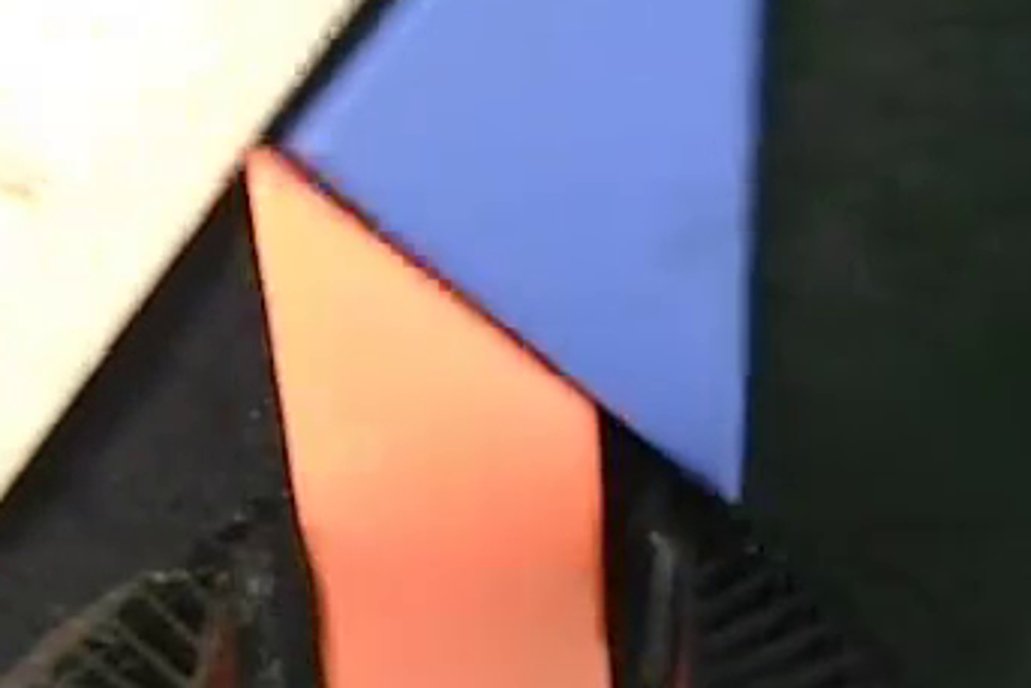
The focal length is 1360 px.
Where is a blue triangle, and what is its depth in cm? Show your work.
Position in the image: (542, 121)
Opposite edges: (353, 56), (759, 75)
Span in the image = √((759 − 353)² + (75 − 56)²) = 406 px
Real span ≈ 3.0 cm
Depth = focal length × real span / span in the image = 1360 × 3.0 / 406 = 10.0 cm
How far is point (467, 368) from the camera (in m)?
0.111
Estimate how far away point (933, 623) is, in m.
0.128
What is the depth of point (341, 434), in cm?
11.4
